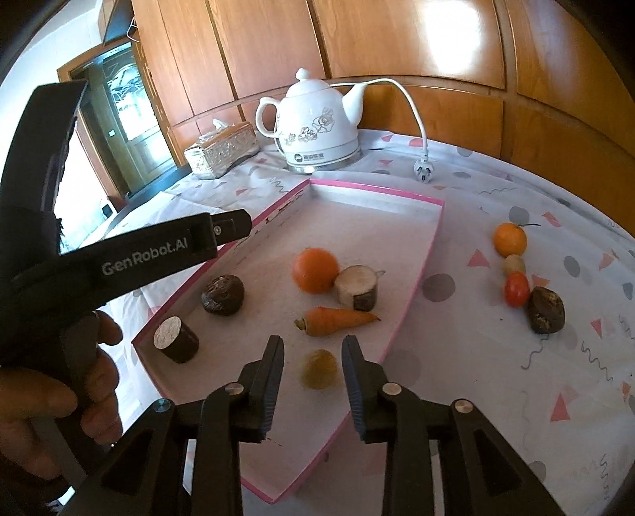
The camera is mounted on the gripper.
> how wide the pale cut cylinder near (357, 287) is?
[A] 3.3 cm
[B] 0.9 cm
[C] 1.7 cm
A
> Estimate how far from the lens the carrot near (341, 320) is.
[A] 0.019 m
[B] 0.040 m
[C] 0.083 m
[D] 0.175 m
D
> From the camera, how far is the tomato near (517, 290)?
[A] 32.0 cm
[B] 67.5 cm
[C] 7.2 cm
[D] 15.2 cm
D
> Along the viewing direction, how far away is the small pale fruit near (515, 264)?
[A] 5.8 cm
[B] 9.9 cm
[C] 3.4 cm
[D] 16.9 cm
D
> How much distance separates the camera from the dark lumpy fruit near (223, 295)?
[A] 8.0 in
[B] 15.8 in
A
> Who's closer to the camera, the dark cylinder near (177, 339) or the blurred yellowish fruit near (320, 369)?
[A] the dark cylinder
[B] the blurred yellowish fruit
B
